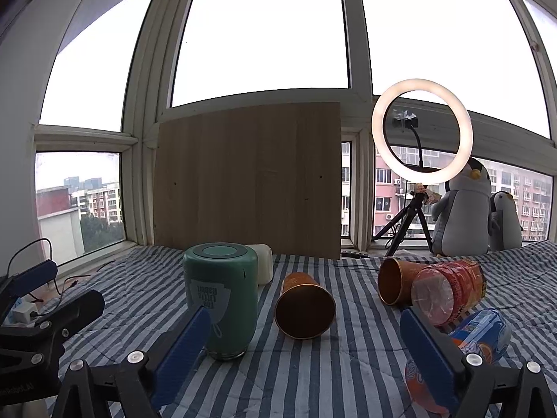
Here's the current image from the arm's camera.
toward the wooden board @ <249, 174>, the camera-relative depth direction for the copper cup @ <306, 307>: farther
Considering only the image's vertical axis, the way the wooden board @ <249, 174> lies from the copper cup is up.
